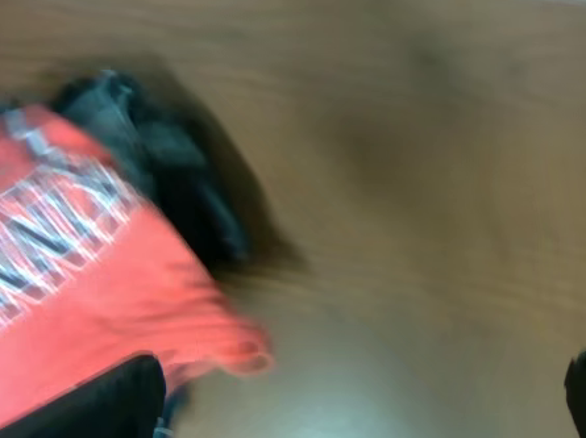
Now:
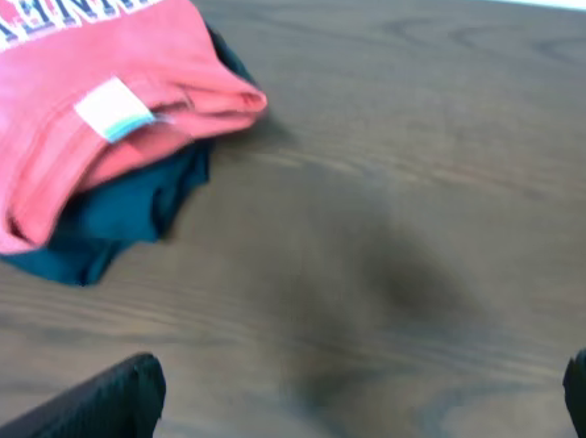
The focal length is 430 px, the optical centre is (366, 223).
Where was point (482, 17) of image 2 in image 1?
[545, 30]
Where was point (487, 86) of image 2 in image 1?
[544, 160]
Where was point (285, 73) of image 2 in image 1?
[289, 152]
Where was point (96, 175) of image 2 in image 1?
hidden
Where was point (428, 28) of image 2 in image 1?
[471, 56]
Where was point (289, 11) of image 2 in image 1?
[285, 34]
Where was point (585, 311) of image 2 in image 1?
out of view
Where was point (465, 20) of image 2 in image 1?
[522, 37]
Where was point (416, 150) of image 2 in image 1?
[452, 274]
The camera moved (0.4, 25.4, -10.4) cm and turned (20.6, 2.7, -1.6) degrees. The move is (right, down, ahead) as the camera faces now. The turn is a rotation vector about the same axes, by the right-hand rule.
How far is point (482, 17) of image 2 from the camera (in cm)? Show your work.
Same point in image 1: (545, 30)
Lens distortion: small
With the camera's turn undone = (545, 30) rotated by (-20.6, -2.7, 1.6) degrees = (511, 202)
Parallax in y = 202 - 17 = 185 px
Pixels from centre = 202 - 223 = -21 px
Depth = (focal length * move down - pixels from centre * move ahead) / parallax = (430 * 25.4 - (-21) * (-10.4)) / 185 = (10922 - 218.4) / 185 = 10703.6 / 185 = 57.9 cm
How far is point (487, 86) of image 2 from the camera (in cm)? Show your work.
Same point in image 1: (544, 160)
Lens distortion: small
With the camera's turn undone = (544, 160) rotated by (-20.6, -2.7, 1.6) degrees = (522, 321)
Parallax in y = 321 - 86 = 235 px
Pixels from centre = 321 - 223 = 98 px
Depth = (focal length * move down - pixels from centre * move ahead) / parallax = (430 * 25.4 - 98 * (-10.4)) / 235 = (10922 - (-1019.2)) / 235 = 11941.2 / 235 = 50.8 cm
